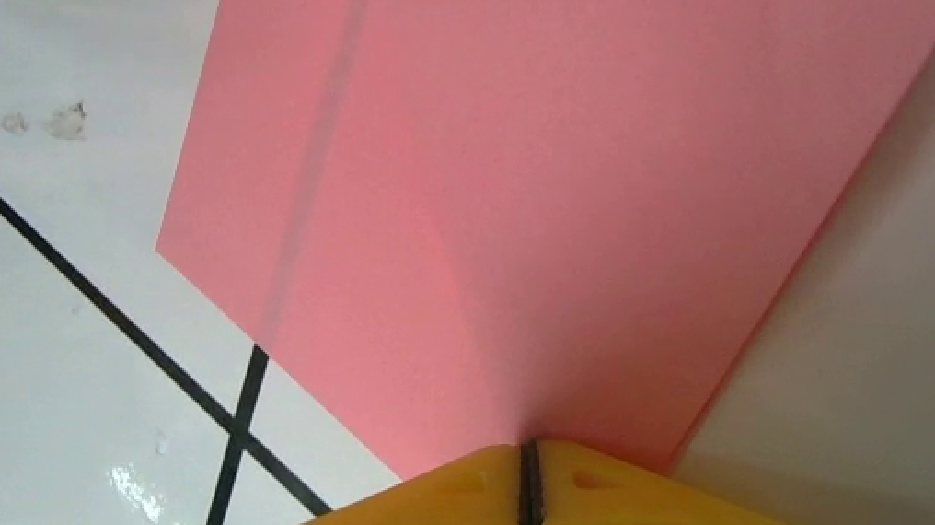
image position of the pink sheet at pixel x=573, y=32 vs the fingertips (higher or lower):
higher
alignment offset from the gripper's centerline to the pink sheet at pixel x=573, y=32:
4 millimetres to the right; 54 millimetres up
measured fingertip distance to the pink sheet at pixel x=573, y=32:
56 millimetres
